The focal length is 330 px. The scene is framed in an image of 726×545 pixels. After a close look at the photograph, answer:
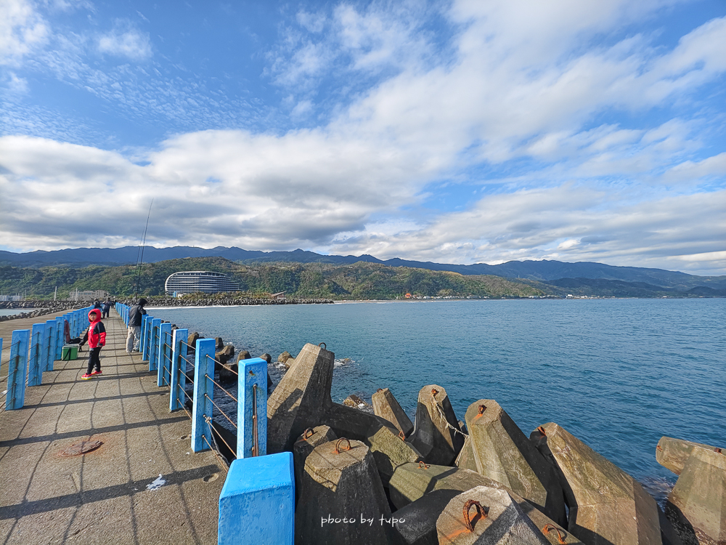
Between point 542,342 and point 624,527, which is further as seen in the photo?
point 542,342

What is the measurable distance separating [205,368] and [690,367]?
33.3 m

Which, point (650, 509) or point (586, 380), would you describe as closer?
point (650, 509)

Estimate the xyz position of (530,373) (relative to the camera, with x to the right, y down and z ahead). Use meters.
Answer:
(10.99, 6.61, 21.73)

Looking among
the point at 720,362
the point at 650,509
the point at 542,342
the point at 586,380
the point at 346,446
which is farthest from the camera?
the point at 542,342

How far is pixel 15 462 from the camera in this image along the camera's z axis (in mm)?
4387

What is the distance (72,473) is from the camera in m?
4.12

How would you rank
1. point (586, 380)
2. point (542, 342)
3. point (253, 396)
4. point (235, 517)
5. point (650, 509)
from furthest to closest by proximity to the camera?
point (542, 342) > point (586, 380) > point (650, 509) > point (253, 396) > point (235, 517)

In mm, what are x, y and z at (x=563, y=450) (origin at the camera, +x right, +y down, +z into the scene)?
(3494, 3090, 5758)

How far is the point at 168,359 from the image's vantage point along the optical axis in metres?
7.95

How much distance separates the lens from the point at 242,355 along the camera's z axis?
684 inches

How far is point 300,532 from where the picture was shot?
376cm

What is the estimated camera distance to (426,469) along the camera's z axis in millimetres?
5461

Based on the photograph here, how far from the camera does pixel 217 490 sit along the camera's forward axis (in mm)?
3717

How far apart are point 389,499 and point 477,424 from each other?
6.72 feet

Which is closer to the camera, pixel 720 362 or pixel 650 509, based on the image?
pixel 650 509

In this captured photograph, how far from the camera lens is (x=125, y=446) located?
4.84m

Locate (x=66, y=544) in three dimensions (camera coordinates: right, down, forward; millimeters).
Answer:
(-2644, 2424, 2949)

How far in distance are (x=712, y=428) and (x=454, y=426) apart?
13194mm

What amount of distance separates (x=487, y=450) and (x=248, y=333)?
3990 cm

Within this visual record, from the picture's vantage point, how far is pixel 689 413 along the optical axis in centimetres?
1521

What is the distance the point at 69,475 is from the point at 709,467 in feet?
32.7

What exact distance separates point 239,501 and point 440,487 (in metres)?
4.20
